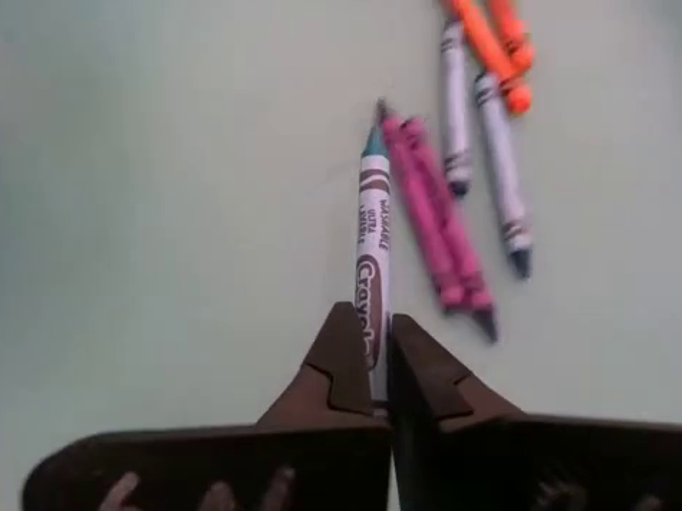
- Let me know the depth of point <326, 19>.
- 20.5 cm
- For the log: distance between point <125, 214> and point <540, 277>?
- 14.8 cm
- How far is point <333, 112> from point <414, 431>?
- 14.1 cm
